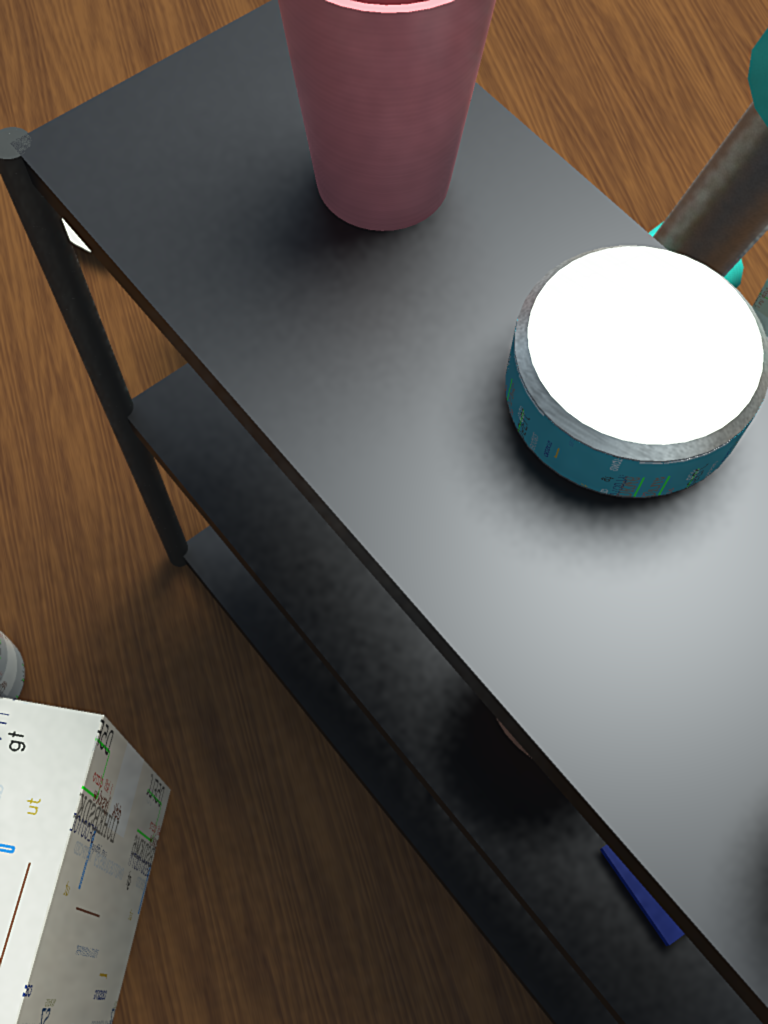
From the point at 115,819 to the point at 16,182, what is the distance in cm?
35.7

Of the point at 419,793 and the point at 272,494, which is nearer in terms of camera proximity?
the point at 272,494

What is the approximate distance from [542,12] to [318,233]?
793mm

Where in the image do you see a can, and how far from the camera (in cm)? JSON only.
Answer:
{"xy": [635, 370], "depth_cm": 34.9}

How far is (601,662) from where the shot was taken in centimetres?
34.3

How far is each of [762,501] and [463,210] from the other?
16.0 centimetres

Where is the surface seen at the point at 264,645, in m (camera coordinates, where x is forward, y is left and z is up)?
(0.778, 0.087, -0.097)

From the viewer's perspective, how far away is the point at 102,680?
78.2 cm

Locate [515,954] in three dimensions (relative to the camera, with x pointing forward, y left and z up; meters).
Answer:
(0.693, -0.085, -0.285)

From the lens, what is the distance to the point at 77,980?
59.0 centimetres

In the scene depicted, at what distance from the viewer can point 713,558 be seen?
1.178 ft

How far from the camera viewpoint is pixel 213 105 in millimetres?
441

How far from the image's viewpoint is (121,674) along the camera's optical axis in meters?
0.784

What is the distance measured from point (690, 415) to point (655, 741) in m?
0.103

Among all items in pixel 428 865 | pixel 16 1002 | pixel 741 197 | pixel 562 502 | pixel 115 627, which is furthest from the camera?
pixel 115 627

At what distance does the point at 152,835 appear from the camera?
0.716m

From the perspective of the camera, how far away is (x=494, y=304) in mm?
401

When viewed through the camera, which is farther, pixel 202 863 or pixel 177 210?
pixel 202 863
